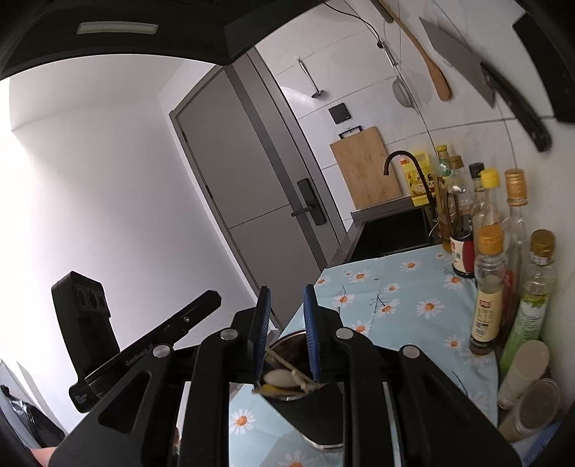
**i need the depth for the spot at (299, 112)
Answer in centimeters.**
I'd say 102.8cm.

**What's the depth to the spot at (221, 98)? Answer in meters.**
About 1.199m from the camera.

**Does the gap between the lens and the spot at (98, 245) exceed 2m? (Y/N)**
N

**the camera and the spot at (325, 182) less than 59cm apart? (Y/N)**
N

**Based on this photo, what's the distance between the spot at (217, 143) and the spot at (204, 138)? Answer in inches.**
I get 5.3in.

